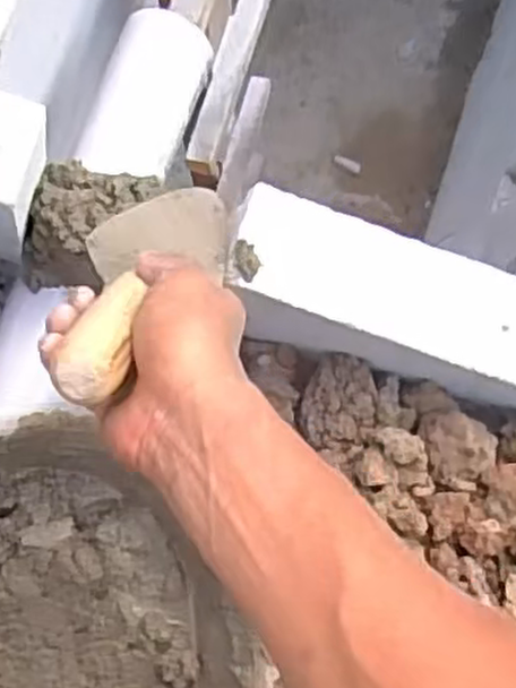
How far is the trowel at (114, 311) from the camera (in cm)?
48.3
